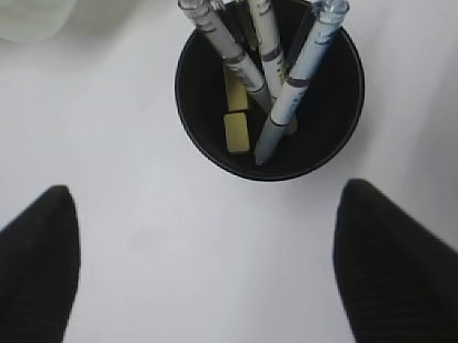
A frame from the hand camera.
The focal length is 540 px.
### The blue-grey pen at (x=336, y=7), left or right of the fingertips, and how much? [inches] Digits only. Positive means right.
2.1

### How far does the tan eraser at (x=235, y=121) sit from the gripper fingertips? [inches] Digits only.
7.2

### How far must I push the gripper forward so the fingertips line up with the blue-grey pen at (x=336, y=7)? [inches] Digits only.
4.5

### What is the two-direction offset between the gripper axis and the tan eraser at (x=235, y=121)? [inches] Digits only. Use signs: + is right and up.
(0.7, -2.2)

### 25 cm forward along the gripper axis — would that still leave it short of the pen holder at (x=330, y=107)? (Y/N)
N.

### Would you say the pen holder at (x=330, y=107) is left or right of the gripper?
right

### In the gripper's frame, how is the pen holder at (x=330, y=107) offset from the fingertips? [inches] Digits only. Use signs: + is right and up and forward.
(2.6, -1.6, 6.0)

